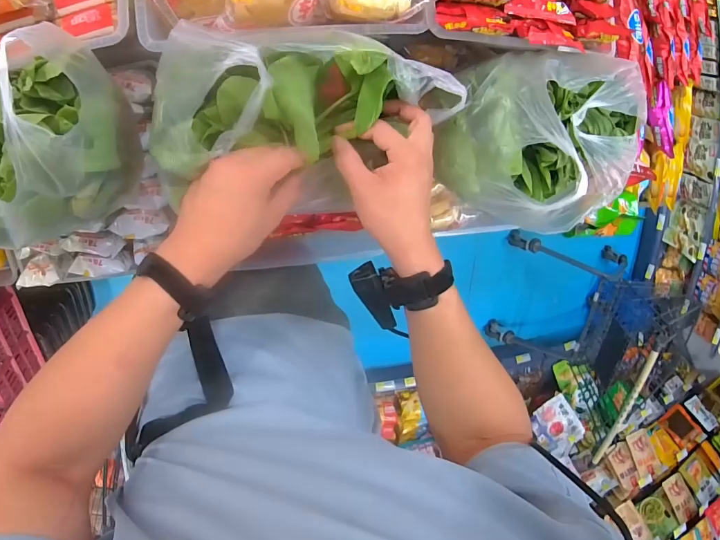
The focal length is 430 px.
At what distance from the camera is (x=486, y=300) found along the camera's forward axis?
193.8 cm

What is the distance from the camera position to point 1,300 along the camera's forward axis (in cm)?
60.8

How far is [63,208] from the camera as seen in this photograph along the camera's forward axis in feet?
1.09

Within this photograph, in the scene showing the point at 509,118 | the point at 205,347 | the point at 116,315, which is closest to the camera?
the point at 116,315

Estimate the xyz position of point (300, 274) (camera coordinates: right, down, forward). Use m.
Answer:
(-0.089, 0.007, 0.630)

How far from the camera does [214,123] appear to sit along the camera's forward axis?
372mm

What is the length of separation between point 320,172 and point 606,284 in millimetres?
1531

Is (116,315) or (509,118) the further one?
(509,118)

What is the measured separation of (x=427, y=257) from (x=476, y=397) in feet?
0.50

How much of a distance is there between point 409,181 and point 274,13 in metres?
0.21

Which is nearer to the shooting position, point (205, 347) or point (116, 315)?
point (116, 315)

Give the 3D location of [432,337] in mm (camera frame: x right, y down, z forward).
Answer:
(73, 66, 415)

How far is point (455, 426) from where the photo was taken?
41.6 cm

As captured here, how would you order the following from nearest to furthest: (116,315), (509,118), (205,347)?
1. (116,315)
2. (509,118)
3. (205,347)

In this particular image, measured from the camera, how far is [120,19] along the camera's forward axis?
30.8cm

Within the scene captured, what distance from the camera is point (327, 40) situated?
335 millimetres

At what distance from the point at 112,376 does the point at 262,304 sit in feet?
1.01

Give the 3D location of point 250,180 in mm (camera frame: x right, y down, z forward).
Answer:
(-91, -76, 346)

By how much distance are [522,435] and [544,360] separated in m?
1.79

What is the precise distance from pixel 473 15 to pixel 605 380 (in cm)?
164.5

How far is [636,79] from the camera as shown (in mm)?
397

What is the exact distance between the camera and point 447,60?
1.652ft
